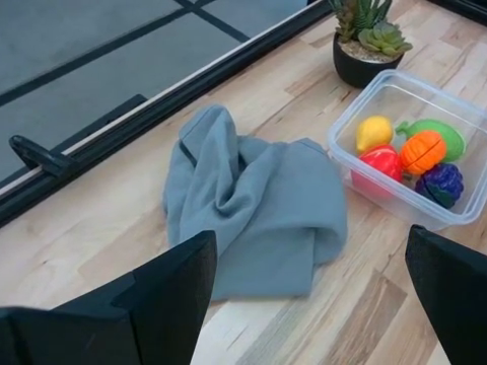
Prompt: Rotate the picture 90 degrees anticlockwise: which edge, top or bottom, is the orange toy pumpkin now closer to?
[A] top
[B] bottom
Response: A

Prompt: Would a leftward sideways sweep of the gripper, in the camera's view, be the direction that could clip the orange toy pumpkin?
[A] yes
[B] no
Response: B

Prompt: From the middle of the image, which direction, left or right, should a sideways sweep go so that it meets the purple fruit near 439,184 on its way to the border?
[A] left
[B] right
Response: B

